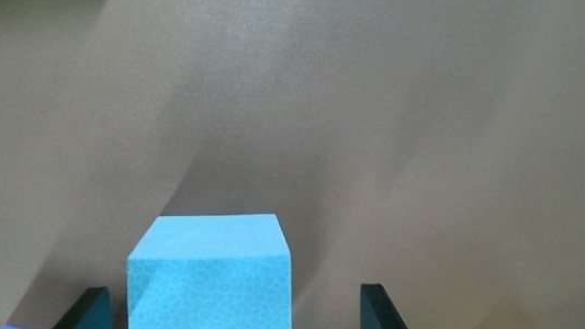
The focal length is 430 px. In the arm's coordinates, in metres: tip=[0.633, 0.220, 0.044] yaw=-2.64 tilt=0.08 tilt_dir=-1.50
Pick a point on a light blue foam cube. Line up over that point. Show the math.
Light blue foam cube: at (209, 276)
Going straight down, the gripper lands at: (235, 293)
Offset right in the picture ≈ -0.009 m
Offset up in the picture ≈ 0.010 m
Picture right, in the arm's axes = (cos(yaw), sin(yaw)) = (cos(-2.64), sin(-2.64)) = (-0.877, -0.481)
Picture up, in the arm's axes = (-sin(yaw), cos(yaw)) = (0.481, -0.877)
Move = offset right × picture right + offset up × picture up = -0.009 × (-0.877, -0.481) + 0.010 × (0.481, -0.877) = (0.013, -0.004) m
Target = tip + move = (0.633, 0.220) + (0.013, -0.004) = (0.646, 0.216) m
Distance to move = √(0.013² + (-0.004)²) = 0.014 m
Lined up already (within 0.02 m)? 0.014 < 0.02, so yes
